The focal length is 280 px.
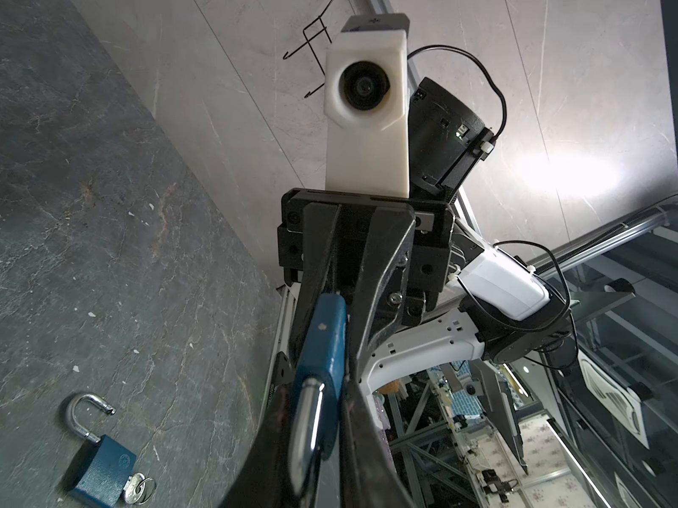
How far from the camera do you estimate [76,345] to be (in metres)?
0.243

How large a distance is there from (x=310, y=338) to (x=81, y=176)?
396 mm

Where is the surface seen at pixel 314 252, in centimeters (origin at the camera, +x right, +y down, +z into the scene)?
(-1.2, -0.1, 13.1)

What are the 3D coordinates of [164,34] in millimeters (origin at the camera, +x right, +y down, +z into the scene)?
(-345, -404, 518)

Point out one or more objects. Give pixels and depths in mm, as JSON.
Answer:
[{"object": "silver shackle", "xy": [306, 430], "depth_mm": 70}]

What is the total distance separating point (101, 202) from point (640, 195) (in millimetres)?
1074

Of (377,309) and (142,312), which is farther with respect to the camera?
(142,312)

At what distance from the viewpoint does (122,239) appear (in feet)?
1.107

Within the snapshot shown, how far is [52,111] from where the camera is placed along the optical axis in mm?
318

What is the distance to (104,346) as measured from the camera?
26.4 cm

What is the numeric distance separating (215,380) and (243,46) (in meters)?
0.570

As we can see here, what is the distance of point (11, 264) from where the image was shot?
0.726ft

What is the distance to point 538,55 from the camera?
22.80 inches

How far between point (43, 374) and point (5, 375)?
2.3 cm

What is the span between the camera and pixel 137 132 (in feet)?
1.491

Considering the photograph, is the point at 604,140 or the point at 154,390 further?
the point at 604,140

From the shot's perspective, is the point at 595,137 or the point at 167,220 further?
the point at 595,137

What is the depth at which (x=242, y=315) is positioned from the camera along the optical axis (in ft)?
1.673
